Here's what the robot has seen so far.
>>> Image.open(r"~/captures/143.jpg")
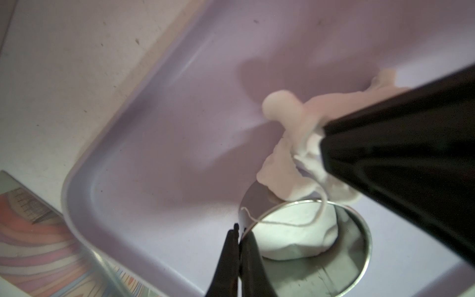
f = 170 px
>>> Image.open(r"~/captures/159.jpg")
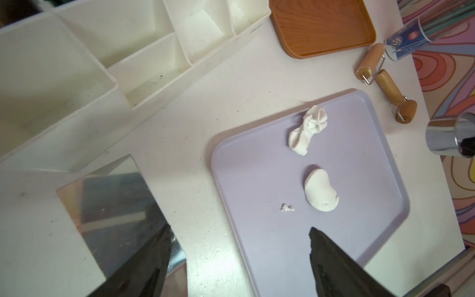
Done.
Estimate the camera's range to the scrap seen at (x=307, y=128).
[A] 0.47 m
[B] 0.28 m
B
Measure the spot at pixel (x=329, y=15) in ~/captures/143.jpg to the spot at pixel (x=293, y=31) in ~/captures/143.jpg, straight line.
0.02 m
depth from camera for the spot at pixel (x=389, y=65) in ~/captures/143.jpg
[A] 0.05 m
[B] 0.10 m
B
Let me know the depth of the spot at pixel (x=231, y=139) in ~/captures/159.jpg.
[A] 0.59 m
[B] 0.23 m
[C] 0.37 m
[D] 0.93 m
B
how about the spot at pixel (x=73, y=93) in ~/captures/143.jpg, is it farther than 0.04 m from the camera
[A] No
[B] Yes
B
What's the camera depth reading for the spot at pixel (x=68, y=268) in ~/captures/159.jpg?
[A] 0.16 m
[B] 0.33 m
A
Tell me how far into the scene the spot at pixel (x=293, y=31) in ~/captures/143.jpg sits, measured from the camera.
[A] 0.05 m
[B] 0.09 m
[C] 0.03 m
B
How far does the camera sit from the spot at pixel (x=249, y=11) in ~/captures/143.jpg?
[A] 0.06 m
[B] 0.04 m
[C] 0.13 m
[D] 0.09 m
D
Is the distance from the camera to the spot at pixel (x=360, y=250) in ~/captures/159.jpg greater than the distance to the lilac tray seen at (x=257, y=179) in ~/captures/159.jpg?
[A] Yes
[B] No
A
